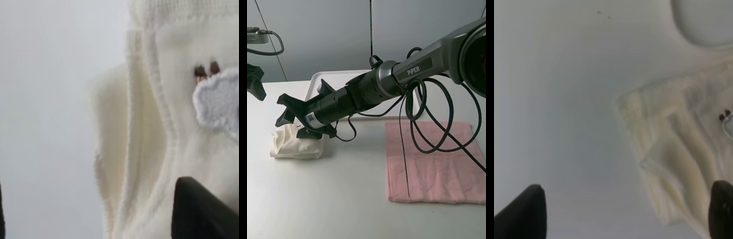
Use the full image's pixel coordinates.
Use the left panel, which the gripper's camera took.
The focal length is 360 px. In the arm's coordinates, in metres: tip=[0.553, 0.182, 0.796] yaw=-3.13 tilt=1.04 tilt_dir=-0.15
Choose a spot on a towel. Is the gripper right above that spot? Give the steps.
Towel: at (183, 143)
Where the gripper would land: (177, 159)
Offset right in the image: about 0.002 m
Offset up in the image: about 0.007 m
Image right, in the arm's axes = (cos(yaw), sin(yaw)) = (cos(-3.13), sin(-3.13)) = (-1.000, -0.012)
Image up, in the arm's axes = (-sin(yaw), cos(yaw)) = (0.012, -1.000)
Move = offset right * image right + offset up * image up = 0.002 * (-1.000, -0.012) + 0.007 * (0.012, -1.000) = (-0.002, -0.007) m
Goal = tip + move = (0.553, 0.182) + (-0.002, -0.007) = (0.551, 0.175) m
Length of the move = sqrt((-0.002)^2 + (-0.007)^2) = 0.007 m
Lined up (within 0.02 m)? 0.007 < 0.02, so yes
